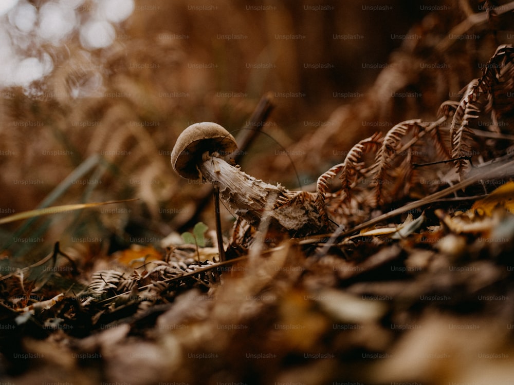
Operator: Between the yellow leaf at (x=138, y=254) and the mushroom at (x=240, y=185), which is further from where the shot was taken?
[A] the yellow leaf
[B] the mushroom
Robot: A
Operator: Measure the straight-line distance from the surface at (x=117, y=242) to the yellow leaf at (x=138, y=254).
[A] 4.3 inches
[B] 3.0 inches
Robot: B
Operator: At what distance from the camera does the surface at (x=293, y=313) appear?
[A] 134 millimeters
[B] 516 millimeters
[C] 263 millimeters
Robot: A
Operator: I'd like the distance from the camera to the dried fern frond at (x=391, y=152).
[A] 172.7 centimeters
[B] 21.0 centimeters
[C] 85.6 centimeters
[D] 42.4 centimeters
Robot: B
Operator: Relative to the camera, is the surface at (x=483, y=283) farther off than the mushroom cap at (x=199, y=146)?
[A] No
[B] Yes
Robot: A
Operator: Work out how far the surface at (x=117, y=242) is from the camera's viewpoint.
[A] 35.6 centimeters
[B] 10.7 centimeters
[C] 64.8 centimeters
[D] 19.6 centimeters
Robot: A
